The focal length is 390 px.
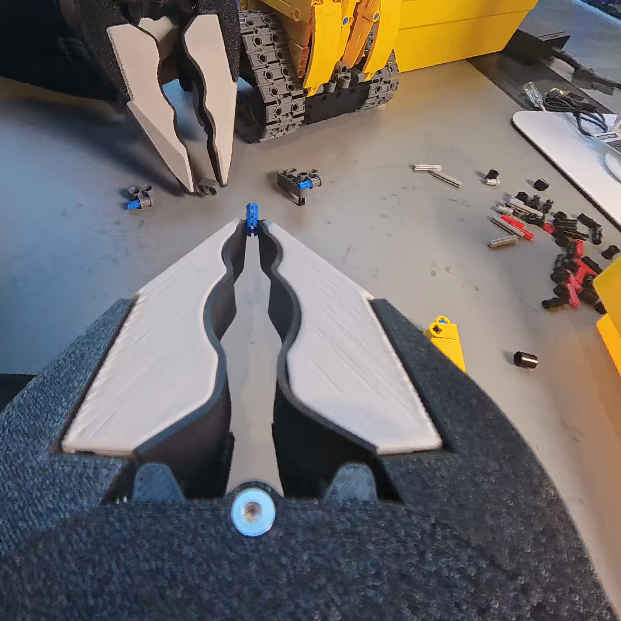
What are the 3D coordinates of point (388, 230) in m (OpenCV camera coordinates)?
(0.051, -0.056, 0.270)

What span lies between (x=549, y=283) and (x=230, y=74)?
244mm

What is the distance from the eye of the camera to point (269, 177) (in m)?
0.275

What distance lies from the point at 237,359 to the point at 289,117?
0.196 meters

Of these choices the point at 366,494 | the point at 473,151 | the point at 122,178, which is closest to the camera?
the point at 366,494

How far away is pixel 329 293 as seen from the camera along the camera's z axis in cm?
9.9

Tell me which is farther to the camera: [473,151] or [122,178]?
[473,151]

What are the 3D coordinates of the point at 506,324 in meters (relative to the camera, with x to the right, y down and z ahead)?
(0.111, 0.006, 0.246)

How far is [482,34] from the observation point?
0.454 meters

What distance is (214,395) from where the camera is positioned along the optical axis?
0.072 meters

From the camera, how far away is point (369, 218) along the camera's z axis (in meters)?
0.273

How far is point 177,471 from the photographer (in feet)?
0.238

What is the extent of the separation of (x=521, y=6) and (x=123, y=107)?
0.478 m

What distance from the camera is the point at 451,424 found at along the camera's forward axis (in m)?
0.074

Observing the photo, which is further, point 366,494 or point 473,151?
point 473,151

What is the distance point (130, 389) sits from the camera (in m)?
0.071

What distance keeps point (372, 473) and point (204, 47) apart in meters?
0.247
